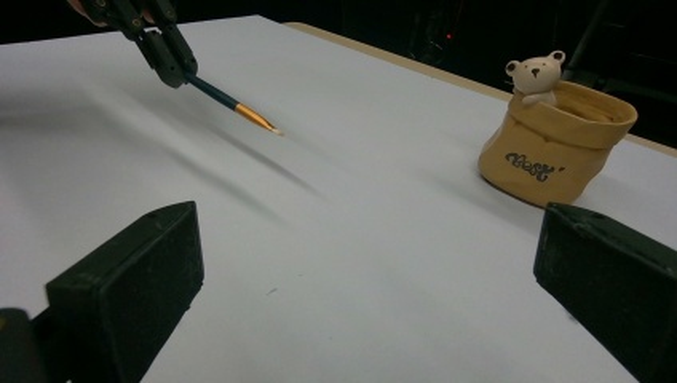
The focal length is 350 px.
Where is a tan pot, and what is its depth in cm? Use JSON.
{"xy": [546, 150], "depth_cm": 24.2}
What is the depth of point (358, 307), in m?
0.190
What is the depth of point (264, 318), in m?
0.180
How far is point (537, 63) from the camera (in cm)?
23.0
